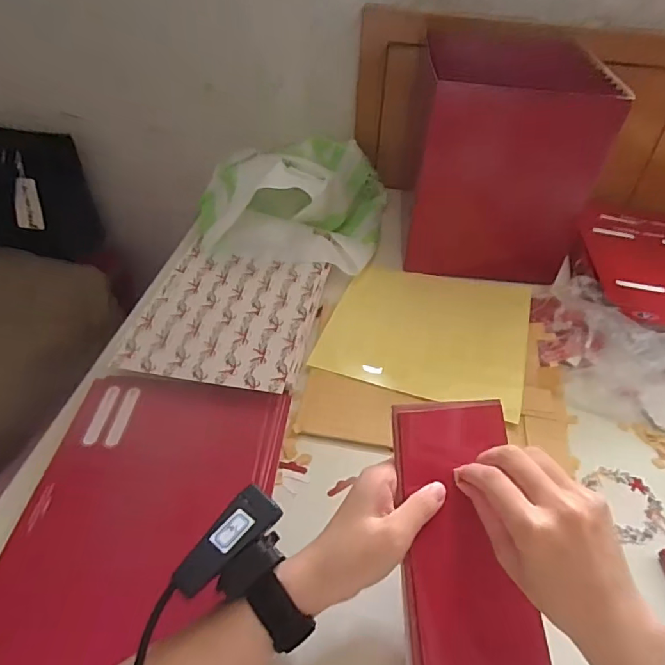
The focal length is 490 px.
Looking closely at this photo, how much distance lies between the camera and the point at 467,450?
13.82 inches

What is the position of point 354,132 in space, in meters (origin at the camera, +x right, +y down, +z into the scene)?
(0.036, -0.315, 0.766)

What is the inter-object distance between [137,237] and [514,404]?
803mm

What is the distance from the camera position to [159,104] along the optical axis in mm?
944

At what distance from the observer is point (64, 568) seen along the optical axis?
0.387 meters

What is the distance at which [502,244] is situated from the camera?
29.71 inches

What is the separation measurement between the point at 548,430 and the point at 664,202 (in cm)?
63.7

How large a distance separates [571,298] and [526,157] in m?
0.261

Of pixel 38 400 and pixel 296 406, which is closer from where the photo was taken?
pixel 296 406

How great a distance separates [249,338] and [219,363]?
0.143ft

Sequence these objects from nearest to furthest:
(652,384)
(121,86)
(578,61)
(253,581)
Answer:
(253,581) < (652,384) < (578,61) < (121,86)

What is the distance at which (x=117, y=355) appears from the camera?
0.494 meters

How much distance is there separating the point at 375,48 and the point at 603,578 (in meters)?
0.704

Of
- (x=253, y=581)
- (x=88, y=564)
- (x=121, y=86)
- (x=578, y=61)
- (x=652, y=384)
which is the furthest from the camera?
(x=121, y=86)

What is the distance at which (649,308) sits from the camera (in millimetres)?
561

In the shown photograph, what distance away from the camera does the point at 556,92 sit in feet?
2.230

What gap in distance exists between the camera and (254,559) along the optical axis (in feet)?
0.966

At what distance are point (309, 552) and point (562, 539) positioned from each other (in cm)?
15.0

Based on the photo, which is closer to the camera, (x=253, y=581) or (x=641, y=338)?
(x=253, y=581)

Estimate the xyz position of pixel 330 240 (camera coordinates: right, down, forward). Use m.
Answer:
(-0.002, -0.121, 0.641)

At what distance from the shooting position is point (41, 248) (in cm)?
88.2

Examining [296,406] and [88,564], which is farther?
[296,406]

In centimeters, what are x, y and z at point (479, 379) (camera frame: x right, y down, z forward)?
(15.8, 5.0, 52.2)
